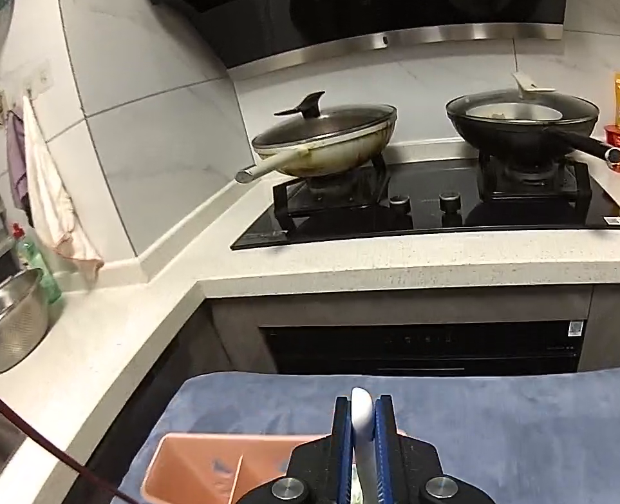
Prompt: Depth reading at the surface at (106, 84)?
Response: 68.5 centimetres

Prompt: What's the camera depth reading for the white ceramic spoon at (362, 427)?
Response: 10.6 centimetres

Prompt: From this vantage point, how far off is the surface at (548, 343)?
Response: 58.0 centimetres

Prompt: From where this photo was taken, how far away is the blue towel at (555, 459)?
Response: 29.4 centimetres

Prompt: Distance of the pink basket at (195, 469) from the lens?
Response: 27.9 centimetres

